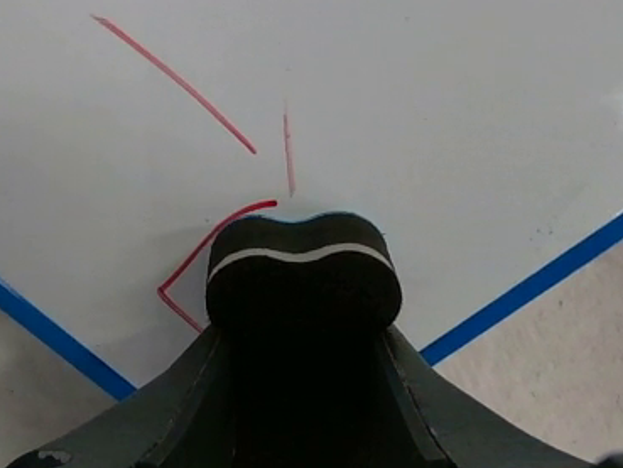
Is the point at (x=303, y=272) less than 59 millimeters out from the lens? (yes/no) no
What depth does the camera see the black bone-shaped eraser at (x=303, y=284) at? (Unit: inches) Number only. 5.1
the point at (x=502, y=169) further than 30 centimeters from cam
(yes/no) no
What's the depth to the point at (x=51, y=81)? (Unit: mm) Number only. 131
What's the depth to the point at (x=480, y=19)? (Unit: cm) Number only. 13.4
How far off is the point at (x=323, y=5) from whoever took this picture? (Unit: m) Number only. 0.131
